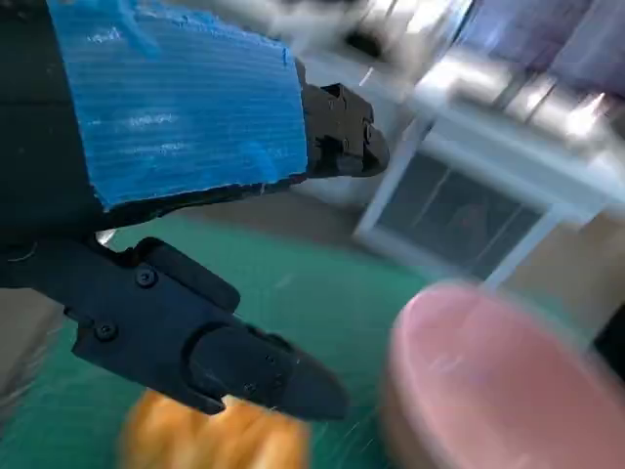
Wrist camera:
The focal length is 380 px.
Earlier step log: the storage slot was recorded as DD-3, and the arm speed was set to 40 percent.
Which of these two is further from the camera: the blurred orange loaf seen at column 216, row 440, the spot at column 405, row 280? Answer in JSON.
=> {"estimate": "spot at column 405, row 280"}
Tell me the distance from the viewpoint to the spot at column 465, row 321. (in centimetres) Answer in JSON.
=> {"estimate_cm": 34.3}
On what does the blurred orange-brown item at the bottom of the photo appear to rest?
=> The blurred orange-brown item appears to rest on a green surface.
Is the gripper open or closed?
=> It is open.
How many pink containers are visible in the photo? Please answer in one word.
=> One
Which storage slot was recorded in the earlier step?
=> The storage slot recorded in the earlier step was DD-3.
